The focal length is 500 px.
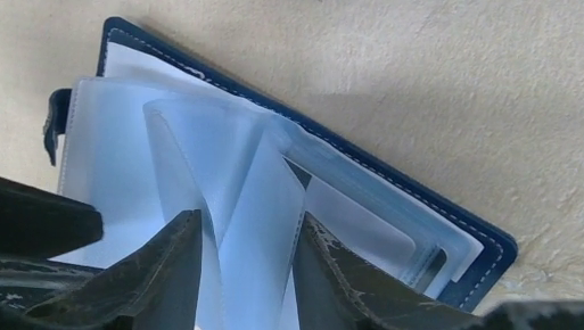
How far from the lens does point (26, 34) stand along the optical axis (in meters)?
0.22

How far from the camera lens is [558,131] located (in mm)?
132

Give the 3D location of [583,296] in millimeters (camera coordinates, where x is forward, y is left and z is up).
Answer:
(144, -80, -36)

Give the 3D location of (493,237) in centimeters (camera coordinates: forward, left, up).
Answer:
(14.8, -5.7, -2.1)

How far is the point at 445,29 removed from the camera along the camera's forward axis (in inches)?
5.34

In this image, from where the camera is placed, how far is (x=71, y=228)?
0.17 metres

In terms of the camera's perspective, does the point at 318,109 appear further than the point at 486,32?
Yes

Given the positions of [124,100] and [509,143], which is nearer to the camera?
[509,143]

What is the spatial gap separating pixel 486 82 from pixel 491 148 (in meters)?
0.02

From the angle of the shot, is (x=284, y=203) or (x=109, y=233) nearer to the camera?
(x=284, y=203)

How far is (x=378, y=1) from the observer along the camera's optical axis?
14.1 cm

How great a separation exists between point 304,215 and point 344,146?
0.03m

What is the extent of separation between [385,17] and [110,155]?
10.5cm

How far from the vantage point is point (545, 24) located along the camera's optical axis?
0.410 feet

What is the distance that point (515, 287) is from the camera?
0.15 meters

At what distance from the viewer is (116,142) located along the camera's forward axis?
17.5 centimetres

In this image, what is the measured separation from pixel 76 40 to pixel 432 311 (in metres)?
0.19

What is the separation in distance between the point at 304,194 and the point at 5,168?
0.629 feet

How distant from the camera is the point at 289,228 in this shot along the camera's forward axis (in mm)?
147

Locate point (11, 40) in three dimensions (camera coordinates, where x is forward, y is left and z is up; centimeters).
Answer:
(22.5, 13.6, 6.0)

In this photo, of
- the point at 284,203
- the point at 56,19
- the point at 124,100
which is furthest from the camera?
the point at 56,19

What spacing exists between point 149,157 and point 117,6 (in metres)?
0.06

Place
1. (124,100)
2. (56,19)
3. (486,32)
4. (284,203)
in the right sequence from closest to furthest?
(486,32), (284,203), (124,100), (56,19)
